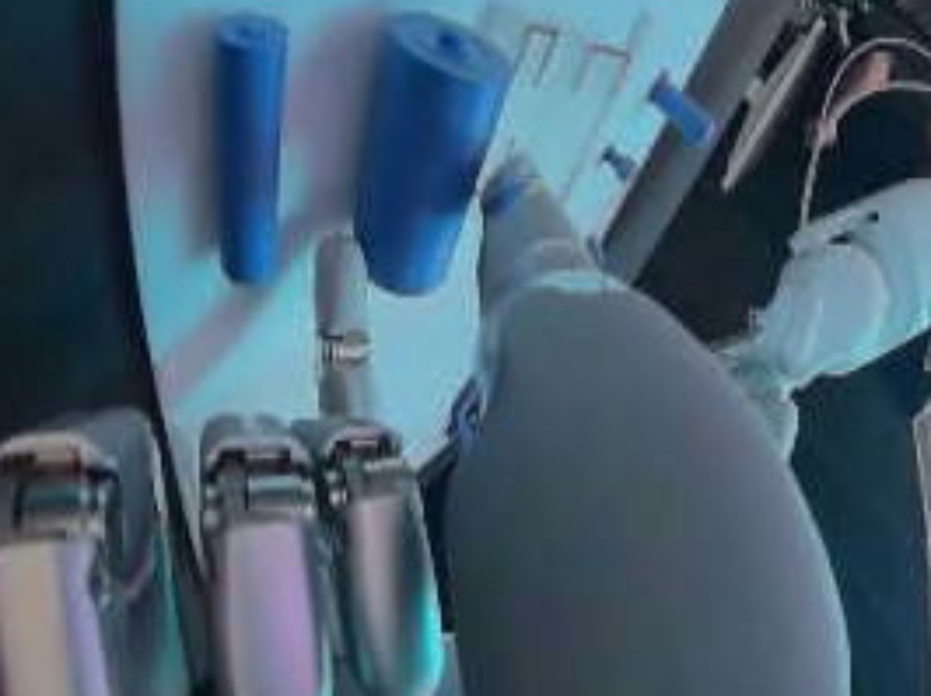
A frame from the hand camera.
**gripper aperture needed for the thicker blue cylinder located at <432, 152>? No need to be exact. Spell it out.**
Three centimetres.

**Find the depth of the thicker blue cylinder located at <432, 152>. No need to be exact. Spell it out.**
Eleven centimetres.

